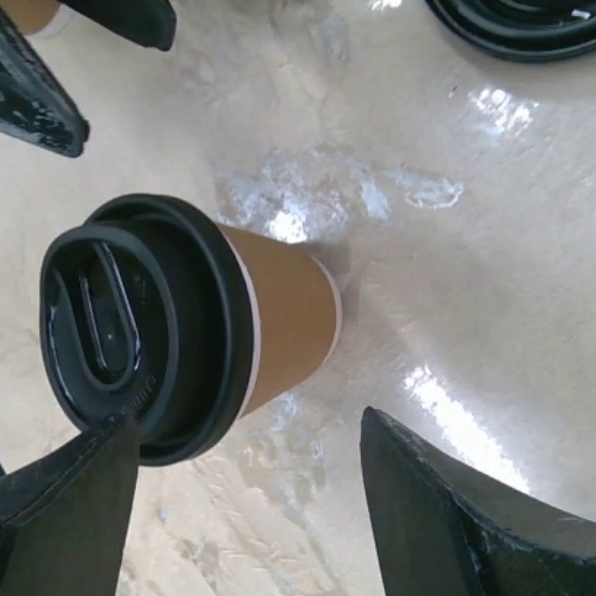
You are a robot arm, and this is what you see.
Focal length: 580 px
the cup at (x=184, y=320) forward separation from the fingertips along the gripper's axis = 28mm
viewer distance to the lid at (x=528, y=28) = 177mm
the cup at (x=184, y=320) L-R distance from jaws = 18mm left
the lid at (x=528, y=28) lateral displacement from the gripper axis = 87mm right
